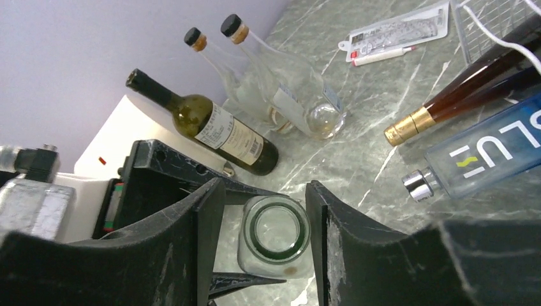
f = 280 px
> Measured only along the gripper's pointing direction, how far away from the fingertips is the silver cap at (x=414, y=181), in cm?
Approx. 9.5 cm.
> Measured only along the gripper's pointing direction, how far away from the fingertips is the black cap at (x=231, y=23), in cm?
Approx. 25.3 cm.
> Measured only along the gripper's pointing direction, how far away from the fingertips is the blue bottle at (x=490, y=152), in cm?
Approx. 9.2 cm.
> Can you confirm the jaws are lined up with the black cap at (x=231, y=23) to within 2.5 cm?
Nope.
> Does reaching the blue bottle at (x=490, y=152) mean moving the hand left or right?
For the blue bottle at (x=490, y=152), it's right.
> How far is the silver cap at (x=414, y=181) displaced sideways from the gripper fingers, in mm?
Estimate: 163 mm to the right.
